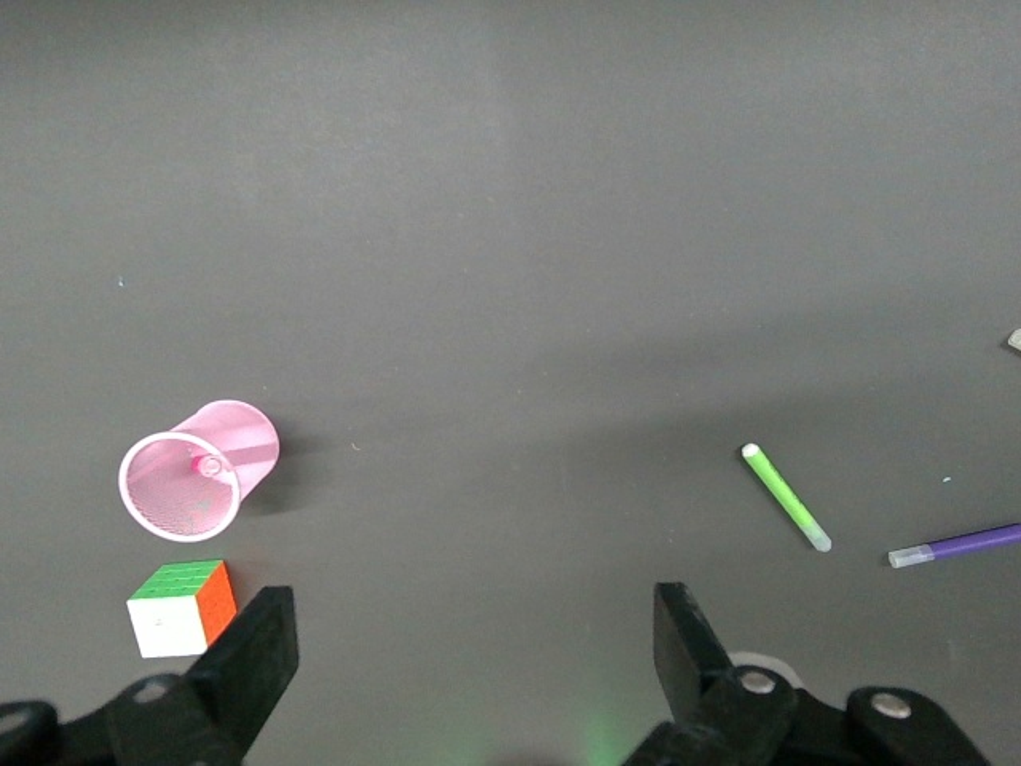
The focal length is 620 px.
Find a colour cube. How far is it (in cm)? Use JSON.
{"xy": [184, 607], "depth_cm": 54.1}
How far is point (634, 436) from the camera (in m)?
0.56
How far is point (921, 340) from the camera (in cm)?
53.2
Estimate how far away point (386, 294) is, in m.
0.52
